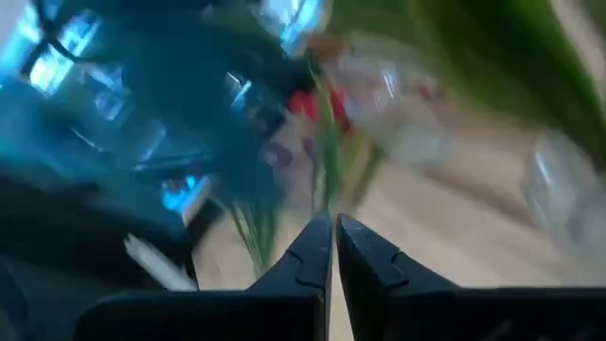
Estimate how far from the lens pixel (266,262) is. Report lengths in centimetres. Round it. around 40 cm
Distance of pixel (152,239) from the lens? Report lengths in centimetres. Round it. around 51 cm
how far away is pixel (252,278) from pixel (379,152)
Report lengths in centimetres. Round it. around 23 cm
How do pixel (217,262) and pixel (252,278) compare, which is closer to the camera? pixel (252,278)
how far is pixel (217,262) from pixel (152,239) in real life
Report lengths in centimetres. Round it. around 12 cm
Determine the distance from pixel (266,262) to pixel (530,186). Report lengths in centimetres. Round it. around 30 cm
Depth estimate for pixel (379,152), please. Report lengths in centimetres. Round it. around 35 cm
